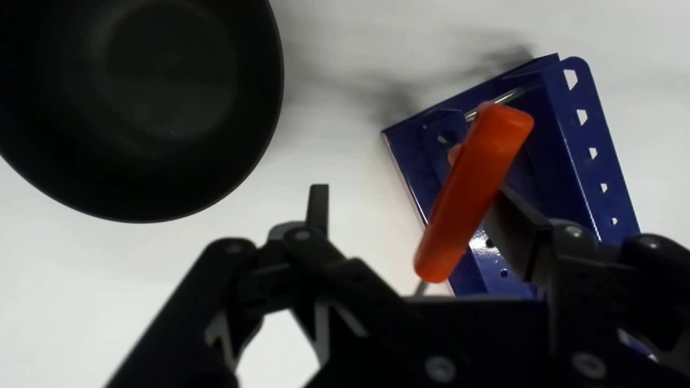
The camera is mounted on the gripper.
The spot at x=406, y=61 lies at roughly 308 millimeters from the camera.
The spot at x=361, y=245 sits 331 millimeters from the camera.
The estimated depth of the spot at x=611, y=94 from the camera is 314 millimeters.
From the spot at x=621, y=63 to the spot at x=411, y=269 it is 233 millimeters.
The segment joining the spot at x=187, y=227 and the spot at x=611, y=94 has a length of 358 millimeters.
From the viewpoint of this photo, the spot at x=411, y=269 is 336 millimeters away.
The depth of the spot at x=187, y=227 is 327 millimeters.
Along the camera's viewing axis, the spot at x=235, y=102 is 305 millimeters out.
